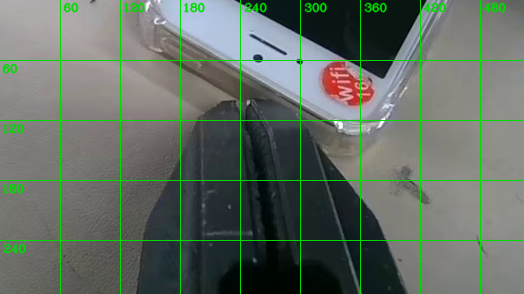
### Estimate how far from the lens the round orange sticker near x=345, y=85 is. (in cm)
Somewhere near 10.2 cm.

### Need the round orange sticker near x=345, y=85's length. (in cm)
It measures roughly 1.1 cm.

